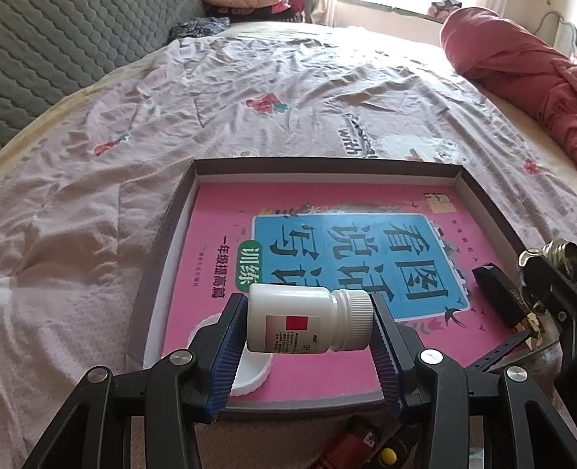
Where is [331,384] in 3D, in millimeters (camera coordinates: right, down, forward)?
(24, 91, 162)

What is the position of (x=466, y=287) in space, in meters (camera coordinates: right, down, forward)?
(0.148, 0.045, 0.211)

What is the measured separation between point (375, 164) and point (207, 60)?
56.0 cm

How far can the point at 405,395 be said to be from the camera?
6.6cm

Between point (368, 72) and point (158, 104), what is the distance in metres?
0.48

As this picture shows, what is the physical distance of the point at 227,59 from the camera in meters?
0.63

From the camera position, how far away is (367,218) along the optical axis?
0.27 m

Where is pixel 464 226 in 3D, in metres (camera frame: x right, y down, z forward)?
(0.180, -0.007, 0.263)

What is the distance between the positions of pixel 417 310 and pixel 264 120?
34.5 cm

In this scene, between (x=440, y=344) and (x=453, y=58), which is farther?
(x=453, y=58)

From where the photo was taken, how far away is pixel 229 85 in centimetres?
51.1

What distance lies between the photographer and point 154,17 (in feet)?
2.80

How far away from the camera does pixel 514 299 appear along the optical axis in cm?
17.3

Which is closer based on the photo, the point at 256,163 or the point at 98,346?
the point at 98,346

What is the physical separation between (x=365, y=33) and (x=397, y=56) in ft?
2.08

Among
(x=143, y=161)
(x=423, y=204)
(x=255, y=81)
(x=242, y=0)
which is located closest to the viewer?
(x=423, y=204)

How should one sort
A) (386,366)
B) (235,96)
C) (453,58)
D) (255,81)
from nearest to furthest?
(386,366) → (235,96) → (255,81) → (453,58)

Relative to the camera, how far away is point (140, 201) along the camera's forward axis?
27.3 cm

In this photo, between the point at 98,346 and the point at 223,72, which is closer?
the point at 98,346

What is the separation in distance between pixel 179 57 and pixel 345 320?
0.78 m

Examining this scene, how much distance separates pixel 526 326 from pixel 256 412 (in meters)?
0.20

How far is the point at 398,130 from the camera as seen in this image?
1.416ft

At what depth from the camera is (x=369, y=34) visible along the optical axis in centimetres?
126.1
